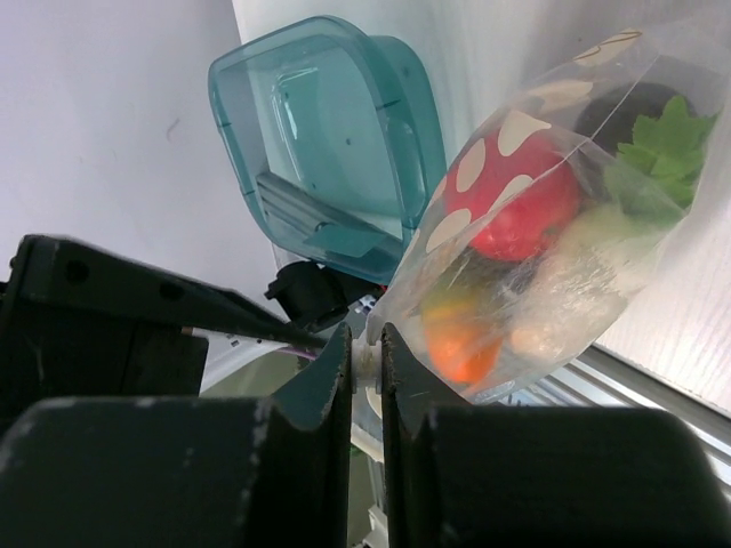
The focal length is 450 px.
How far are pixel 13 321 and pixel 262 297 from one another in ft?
2.642

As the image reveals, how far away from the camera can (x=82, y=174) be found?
62.8cm

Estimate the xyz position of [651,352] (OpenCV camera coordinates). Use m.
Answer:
(0.223, 0.060, 0.350)

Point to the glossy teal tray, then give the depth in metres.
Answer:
(331,126), 0.543 metres

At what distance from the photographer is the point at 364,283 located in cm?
58.7

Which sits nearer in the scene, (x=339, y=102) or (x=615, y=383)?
(x=615, y=383)

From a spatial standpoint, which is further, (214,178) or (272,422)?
(214,178)

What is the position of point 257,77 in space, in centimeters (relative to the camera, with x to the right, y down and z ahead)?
(-14.9, -26.3, 58.5)

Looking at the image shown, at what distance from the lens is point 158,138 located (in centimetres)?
67.4

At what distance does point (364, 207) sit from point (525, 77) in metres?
0.282

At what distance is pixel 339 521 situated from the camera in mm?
91

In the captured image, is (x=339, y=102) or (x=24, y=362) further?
(x=339, y=102)

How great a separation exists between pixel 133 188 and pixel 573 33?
0.635 metres

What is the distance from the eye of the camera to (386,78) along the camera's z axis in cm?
33.2

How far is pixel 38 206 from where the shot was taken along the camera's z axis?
60.9cm

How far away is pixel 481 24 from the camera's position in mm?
332

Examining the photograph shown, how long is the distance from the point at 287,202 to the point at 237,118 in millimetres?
142

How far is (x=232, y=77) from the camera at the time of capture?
0.556 meters

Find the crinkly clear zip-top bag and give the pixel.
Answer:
(561, 257)
